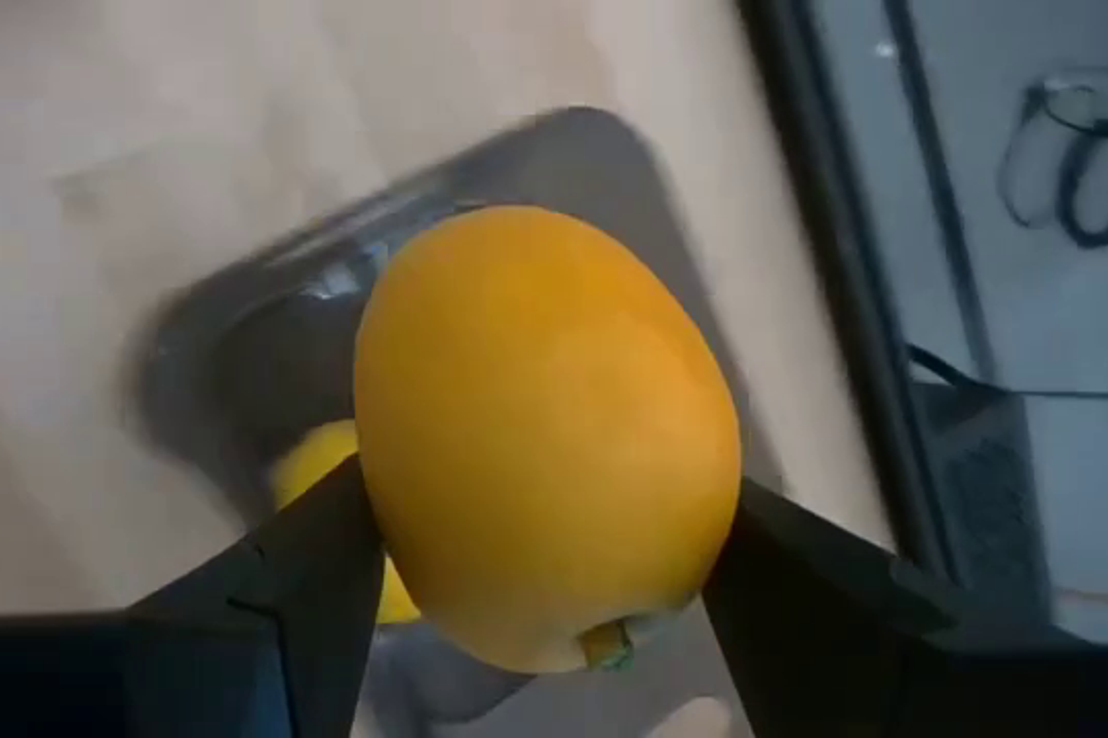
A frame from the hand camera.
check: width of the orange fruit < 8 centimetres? Yep.
